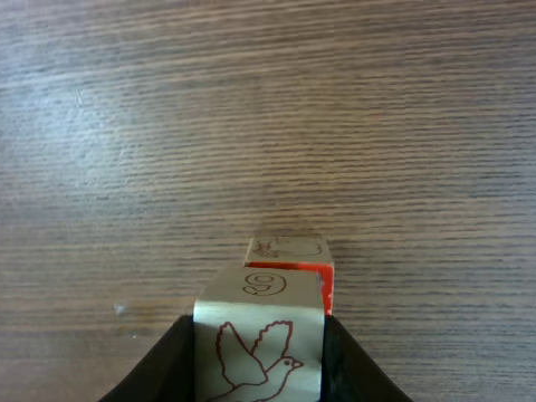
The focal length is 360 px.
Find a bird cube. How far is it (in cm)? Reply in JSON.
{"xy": [258, 313], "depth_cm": 8.3}
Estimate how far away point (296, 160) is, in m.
0.14
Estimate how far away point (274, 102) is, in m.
0.14
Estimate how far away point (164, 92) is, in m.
0.14
